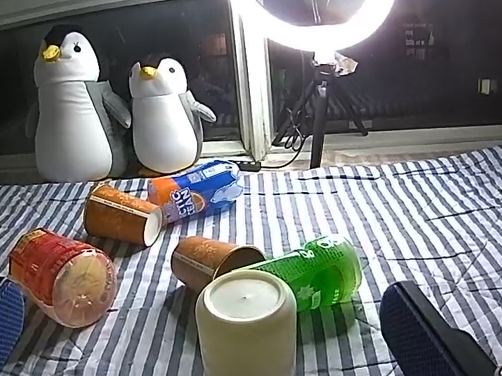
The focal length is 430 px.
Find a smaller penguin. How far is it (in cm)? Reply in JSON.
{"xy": [167, 120], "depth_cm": 76.3}
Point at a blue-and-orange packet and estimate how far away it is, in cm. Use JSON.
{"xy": [195, 197], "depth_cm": 59.9}
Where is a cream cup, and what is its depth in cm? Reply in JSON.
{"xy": [247, 347], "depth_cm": 27.4}
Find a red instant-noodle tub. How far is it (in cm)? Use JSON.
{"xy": [63, 277], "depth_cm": 38.8}
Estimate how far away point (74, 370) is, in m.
0.355
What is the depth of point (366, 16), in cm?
59.8
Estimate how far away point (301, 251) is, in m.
0.404
